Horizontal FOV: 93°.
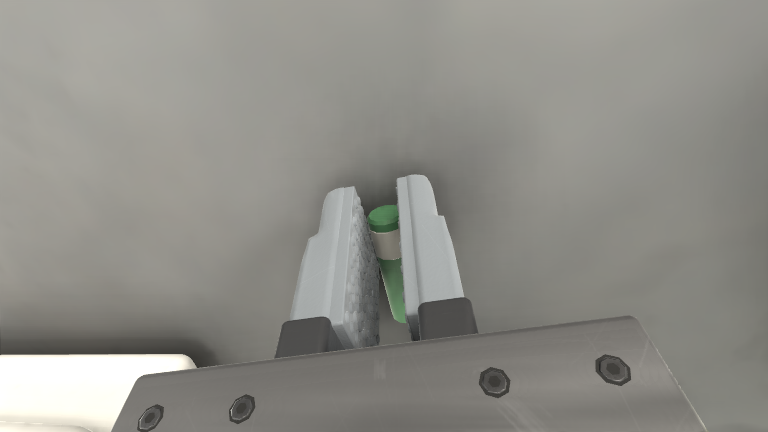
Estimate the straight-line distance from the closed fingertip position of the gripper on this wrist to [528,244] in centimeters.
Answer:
5.5

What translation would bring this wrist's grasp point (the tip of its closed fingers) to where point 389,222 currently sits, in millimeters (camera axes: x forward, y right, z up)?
(-6, 1, 0)

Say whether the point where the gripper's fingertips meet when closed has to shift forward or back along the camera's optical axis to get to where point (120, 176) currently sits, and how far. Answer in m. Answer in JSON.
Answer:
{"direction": "forward", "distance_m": 0.020}

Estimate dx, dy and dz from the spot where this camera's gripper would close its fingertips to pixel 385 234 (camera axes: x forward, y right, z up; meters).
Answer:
(-0.004, -0.001, -0.004)

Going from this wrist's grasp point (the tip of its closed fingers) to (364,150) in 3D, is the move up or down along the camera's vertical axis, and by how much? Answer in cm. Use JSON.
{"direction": "up", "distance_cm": 2.6}

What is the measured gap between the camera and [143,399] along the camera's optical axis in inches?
2.71

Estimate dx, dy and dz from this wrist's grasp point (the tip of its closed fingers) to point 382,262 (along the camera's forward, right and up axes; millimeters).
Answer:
(4, -2, -15)

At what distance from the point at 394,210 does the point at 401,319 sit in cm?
4.7

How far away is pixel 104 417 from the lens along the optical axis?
0.516ft

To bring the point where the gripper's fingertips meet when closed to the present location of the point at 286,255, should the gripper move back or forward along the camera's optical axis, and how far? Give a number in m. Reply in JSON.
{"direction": "forward", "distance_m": 0.028}

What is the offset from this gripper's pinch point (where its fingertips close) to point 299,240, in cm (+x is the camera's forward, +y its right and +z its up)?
(2.3, -3.7, -0.8)

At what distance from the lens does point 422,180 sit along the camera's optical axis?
11.3 centimetres

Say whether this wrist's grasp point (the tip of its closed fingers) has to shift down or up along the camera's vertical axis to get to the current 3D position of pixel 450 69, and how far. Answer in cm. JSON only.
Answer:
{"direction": "up", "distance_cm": 4.7}

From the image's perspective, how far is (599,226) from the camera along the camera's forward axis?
130mm

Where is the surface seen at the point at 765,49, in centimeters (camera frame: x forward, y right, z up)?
(9.7, 10.2, 4.4)

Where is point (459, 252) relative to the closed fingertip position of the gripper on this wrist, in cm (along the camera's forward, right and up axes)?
(1.3, 2.9, -1.2)

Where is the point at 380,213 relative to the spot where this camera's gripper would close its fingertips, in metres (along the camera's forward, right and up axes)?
(0.000, -0.002, 0.003)

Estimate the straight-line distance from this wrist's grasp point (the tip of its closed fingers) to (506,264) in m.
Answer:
0.052
